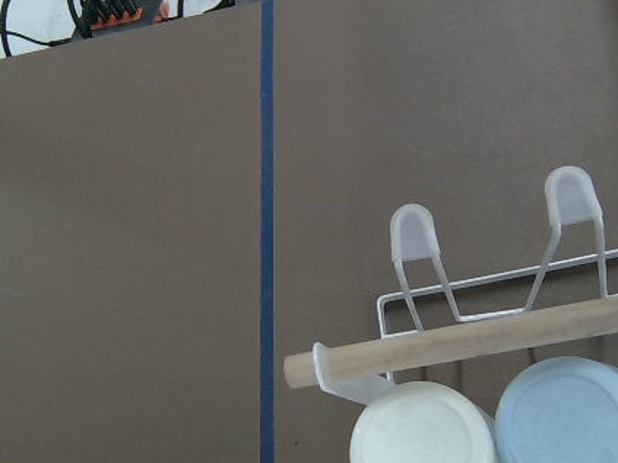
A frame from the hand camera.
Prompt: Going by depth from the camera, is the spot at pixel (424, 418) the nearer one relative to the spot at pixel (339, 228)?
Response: yep

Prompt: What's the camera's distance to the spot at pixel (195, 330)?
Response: I'd say 19.1 in.

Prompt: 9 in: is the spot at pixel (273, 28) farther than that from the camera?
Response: yep

